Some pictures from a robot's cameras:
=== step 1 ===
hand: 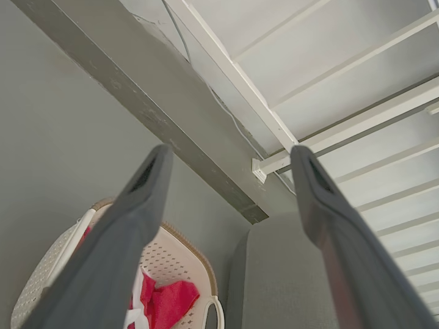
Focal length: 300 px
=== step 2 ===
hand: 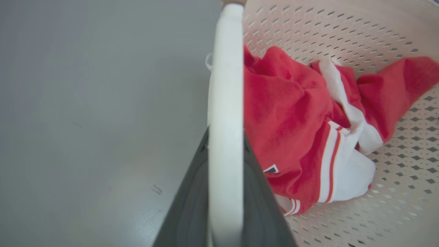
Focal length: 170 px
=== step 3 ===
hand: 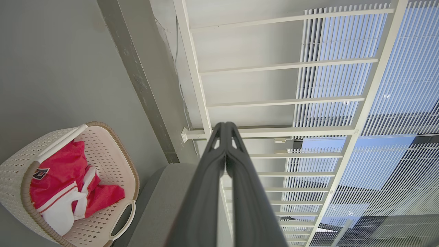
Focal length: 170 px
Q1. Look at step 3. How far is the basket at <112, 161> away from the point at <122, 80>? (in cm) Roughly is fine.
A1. approx. 34 cm

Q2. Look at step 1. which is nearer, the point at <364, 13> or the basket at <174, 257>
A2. the basket at <174, 257>

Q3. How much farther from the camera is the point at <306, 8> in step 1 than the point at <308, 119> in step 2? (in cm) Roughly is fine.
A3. 58 cm

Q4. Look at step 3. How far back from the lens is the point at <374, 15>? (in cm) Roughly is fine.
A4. approx. 67 cm

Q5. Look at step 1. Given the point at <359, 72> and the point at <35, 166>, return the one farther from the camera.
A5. the point at <359, 72>

